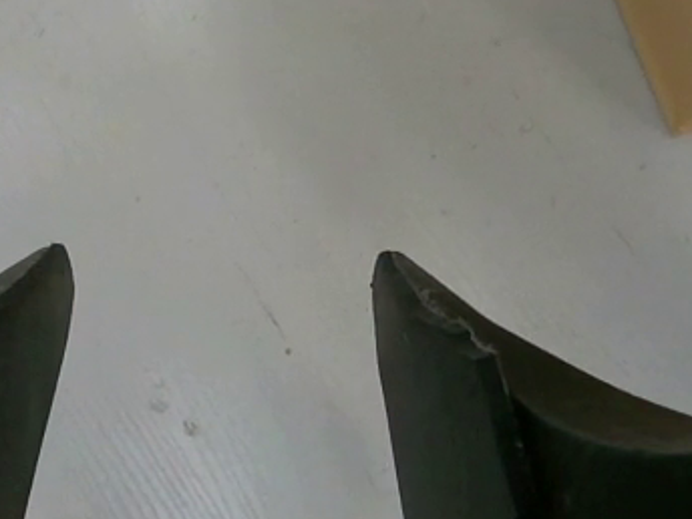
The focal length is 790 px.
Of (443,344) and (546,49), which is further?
(546,49)

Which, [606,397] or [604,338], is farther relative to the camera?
[604,338]

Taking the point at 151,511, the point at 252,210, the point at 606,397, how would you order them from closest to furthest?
the point at 606,397
the point at 151,511
the point at 252,210

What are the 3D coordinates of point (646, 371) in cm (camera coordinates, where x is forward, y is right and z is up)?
(30.9, 11.0, -4.0)

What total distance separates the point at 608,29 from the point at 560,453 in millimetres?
304

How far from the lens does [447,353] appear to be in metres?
0.10

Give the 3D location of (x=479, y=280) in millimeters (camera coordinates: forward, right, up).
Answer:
(316, 51, -8)

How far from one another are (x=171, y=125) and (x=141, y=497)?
0.497 feet

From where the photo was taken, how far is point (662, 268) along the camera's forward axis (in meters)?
0.32

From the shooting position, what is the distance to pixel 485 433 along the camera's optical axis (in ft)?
0.28

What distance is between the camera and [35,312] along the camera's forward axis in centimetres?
12.5

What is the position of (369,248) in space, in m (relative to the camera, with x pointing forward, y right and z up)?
(0.320, 0.009, 0.005)

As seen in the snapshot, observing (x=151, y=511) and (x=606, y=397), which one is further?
(x=151, y=511)

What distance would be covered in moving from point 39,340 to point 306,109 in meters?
0.22

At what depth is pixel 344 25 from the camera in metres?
0.34

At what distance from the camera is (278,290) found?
317 mm

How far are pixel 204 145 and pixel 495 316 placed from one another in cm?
13.7

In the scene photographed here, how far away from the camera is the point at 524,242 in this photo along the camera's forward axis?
1.046 ft

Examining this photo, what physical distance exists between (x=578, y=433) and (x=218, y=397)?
0.25 meters

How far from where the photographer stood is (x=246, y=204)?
32.4cm

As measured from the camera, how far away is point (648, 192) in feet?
1.05

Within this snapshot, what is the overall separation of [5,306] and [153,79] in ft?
0.80

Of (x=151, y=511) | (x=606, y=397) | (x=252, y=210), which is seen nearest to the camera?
(x=606, y=397)
